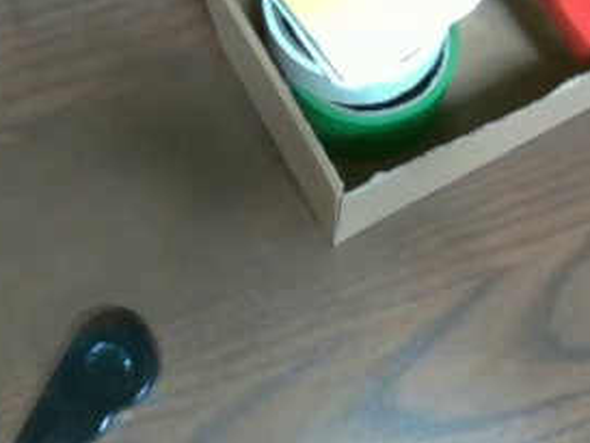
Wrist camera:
camera range to the spot at pixel x=161, y=199: 38.9 cm
distant one of the spot at pixel x=437, y=44, the spot at pixel x=260, y=243: the spot at pixel x=260, y=243
the spot at pixel x=161, y=199 to the spot at pixel x=567, y=55 straight line: 24.3 cm
the spot at pixel x=24, y=264 distance from viewpoint: 38.3 cm
depth at the spot at pixel x=223, y=333: 36.9 cm
real distance the spot at pixel x=437, y=44 to the spot at pixel x=260, y=243: 13.8 cm
the spot at pixel x=567, y=55 camera depth: 40.0 cm
